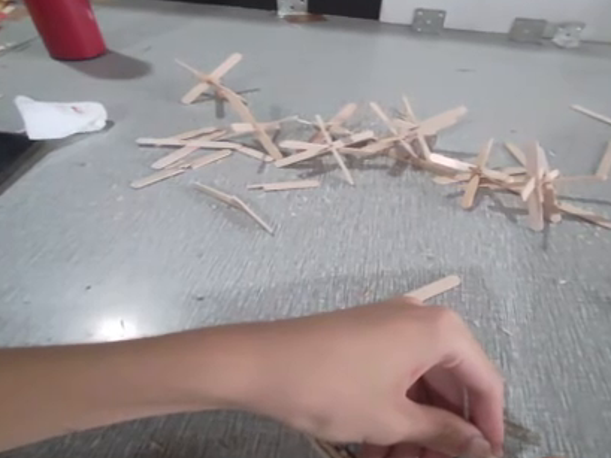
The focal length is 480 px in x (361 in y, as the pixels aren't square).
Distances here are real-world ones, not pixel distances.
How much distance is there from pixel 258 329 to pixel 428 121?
0.984ft

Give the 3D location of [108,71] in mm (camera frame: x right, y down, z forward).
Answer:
(-224, -244, 556)

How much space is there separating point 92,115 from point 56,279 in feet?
0.726

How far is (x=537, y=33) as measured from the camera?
26.53 inches

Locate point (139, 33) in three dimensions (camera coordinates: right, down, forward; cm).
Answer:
(-22.3, -35.4, 64.2)

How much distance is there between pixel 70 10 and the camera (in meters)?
0.514

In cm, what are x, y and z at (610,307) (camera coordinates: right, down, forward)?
(19.9, 6.6, 30.5)

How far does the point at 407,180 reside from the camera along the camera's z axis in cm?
40.4

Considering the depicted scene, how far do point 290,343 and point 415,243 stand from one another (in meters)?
0.176

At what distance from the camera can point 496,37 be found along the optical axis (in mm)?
681

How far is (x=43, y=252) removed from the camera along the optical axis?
349 mm

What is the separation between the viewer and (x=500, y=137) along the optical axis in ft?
1.512

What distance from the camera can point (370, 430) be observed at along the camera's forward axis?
204mm

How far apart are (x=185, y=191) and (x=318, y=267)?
0.139 m

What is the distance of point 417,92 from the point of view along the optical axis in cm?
53.8

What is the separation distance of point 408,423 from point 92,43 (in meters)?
0.601

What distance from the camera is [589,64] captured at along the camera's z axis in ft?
1.993
